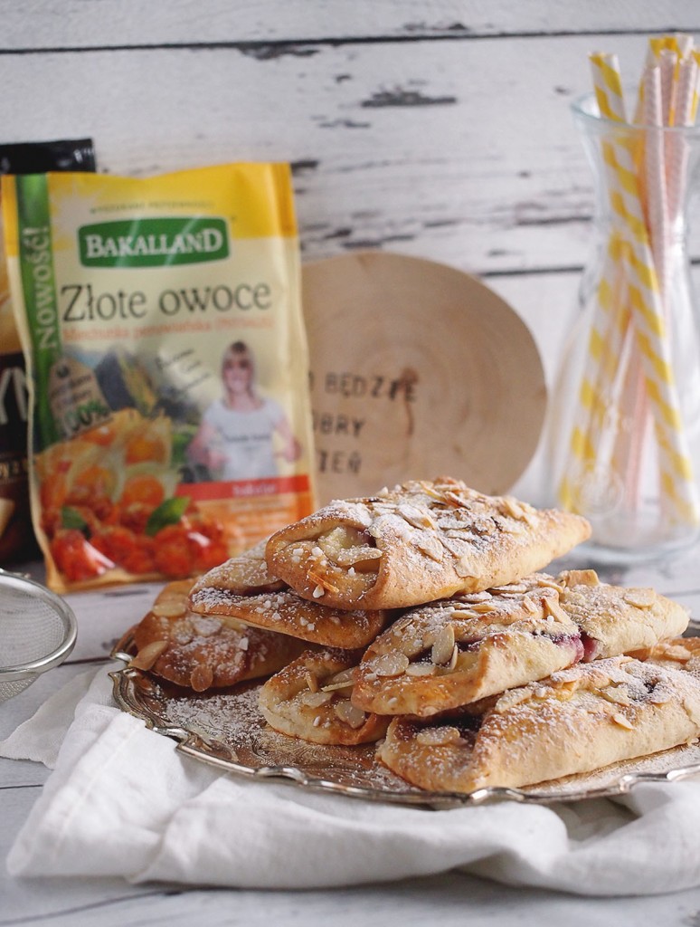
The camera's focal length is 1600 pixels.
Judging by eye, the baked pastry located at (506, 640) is 21 in from the camera.
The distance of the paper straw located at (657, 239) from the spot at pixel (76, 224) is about 10 in.
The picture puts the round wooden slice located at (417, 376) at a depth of 31 in.
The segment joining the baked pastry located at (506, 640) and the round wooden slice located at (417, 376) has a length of 10 in.
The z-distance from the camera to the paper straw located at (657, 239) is 28 in.
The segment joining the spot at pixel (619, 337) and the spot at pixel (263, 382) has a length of 6 in.
